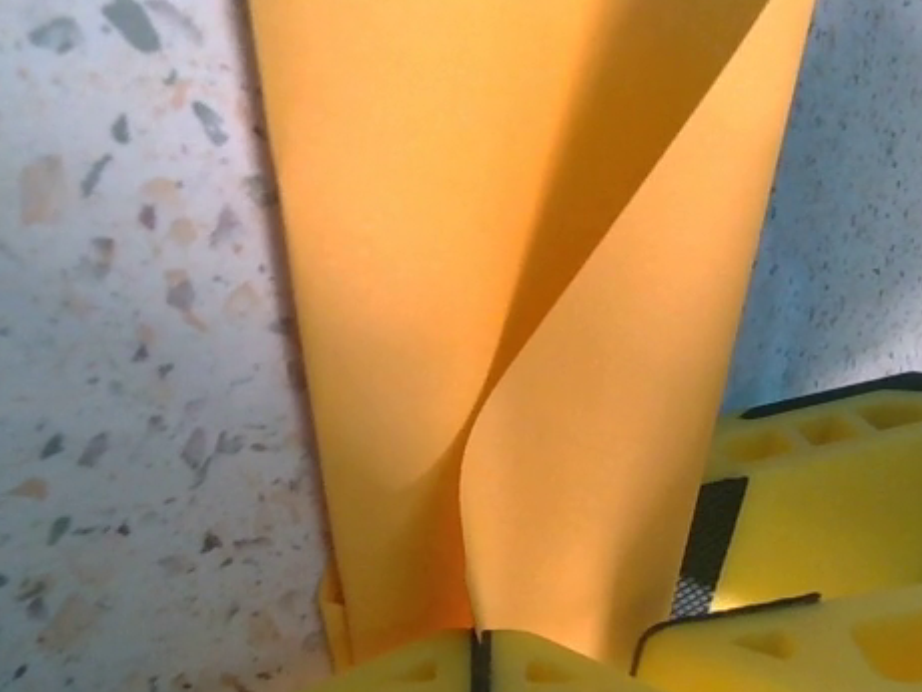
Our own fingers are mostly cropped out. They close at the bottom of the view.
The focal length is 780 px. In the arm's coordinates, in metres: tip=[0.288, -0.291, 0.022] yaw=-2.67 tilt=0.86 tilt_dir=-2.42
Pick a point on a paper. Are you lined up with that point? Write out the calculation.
Paper: at (492, 249)
Going straight down, the gripper lands at: (417, 638)
Offset right in the picture ≈ 0.005 m
Offset up in the picture ≈ 0.049 m
Picture right, in the arm's axes = (cos(yaw), sin(yaw)) = (cos(-2.67), sin(-2.67)) = (-0.891, -0.454)
Picture up, in the arm's axes = (-sin(yaw), cos(yaw)) = (0.454, -0.891)
Move = offset right × picture right + offset up × picture up = 0.005 × (-0.891, -0.454) + 0.049 × (0.454, -0.891) = (0.018, -0.046) m
Target = tip + move = (0.288, -0.291) + (0.018, -0.046) = (0.306, -0.337) m
Length of the move = √(0.018² + (-0.046)²) = 0.049 m
Lined up (within 0.02 m)? 0.049 ≥ 0.02, so no
